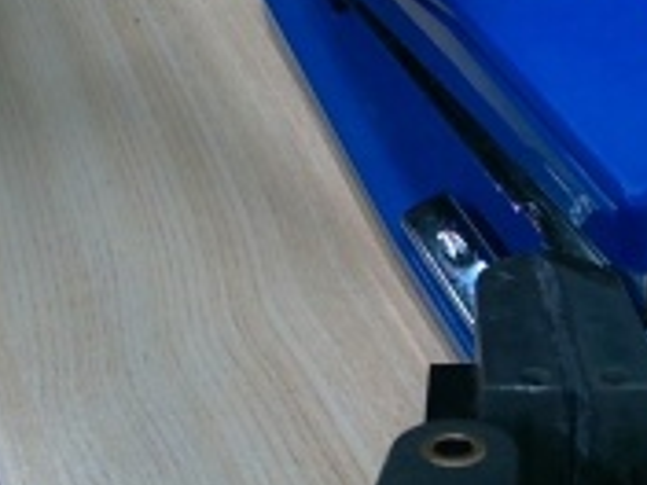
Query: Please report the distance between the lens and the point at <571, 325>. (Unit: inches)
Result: It's 2.9 inches away.
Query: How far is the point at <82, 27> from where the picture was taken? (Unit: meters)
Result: Approximately 0.212 meters.
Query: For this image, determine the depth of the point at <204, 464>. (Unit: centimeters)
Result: I'd say 13.8 centimeters.
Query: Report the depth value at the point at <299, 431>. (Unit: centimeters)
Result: Estimated at 13.5 centimeters.
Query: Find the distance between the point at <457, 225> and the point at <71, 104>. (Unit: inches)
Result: Close to 4.2 inches.
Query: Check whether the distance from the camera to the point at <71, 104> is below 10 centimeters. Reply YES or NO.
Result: NO
